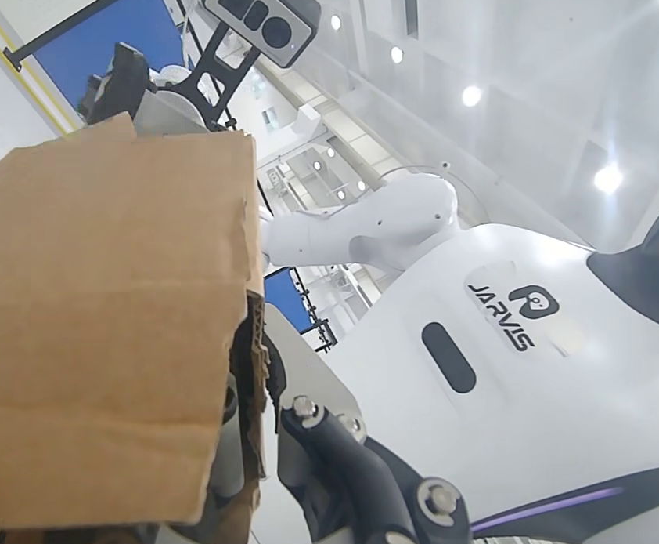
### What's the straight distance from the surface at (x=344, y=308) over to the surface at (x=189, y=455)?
5.20 m

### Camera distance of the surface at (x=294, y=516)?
0.36 m

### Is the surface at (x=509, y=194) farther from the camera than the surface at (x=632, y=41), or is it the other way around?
The surface at (x=509, y=194)

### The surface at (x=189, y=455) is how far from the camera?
0.05 m

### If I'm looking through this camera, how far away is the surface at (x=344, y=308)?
5.22 m

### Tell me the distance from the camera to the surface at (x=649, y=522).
0.28 m

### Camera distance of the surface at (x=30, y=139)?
1.97 m

